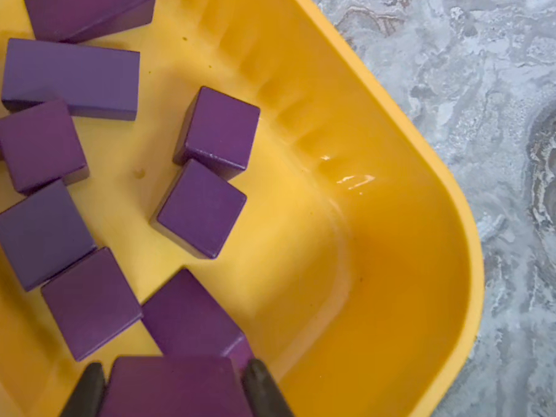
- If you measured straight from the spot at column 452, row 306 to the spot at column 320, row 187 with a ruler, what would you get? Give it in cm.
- Estimated: 7.4 centimeters.
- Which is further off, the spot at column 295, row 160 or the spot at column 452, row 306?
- The spot at column 295, row 160.
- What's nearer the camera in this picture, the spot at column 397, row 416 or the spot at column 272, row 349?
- That would be the spot at column 397, row 416.
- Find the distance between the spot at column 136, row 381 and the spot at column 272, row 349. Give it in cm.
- roughly 12.7 centimeters
